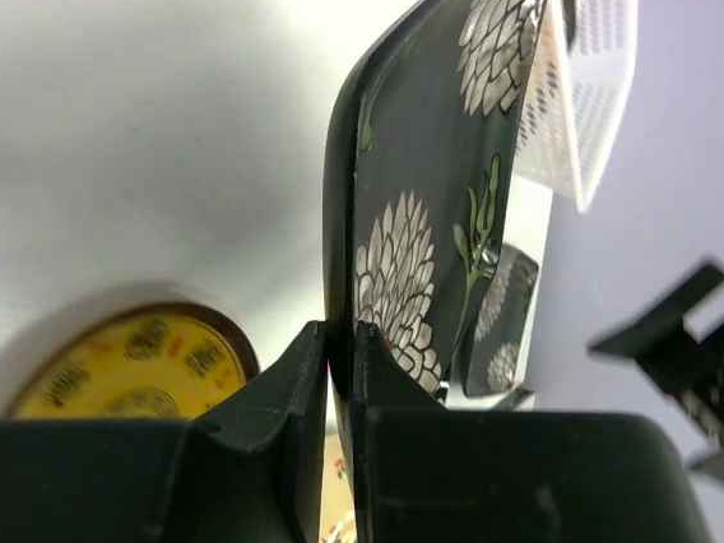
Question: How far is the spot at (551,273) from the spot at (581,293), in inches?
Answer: Just about 2.4 in.

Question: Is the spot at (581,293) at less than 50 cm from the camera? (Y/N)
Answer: N

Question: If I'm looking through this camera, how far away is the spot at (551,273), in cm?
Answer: The camera is 86.5 cm from the spot at (551,273).

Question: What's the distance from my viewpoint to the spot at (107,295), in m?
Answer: It's 0.232 m away.

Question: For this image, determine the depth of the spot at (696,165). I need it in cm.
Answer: I'd say 73.9 cm.

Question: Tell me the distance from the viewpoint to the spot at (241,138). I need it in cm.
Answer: Roughly 27.9 cm.

